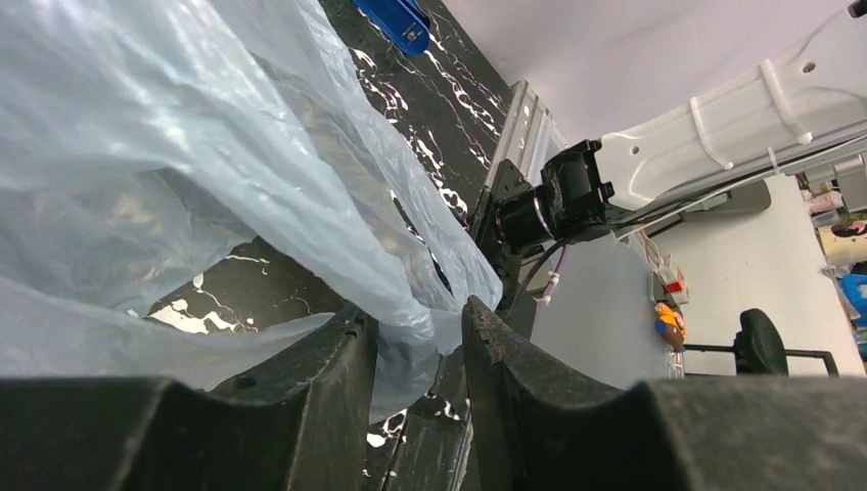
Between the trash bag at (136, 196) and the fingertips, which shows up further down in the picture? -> The fingertips.
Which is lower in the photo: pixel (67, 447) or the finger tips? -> Pixel (67, 447).
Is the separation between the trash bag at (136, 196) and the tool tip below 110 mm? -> No.
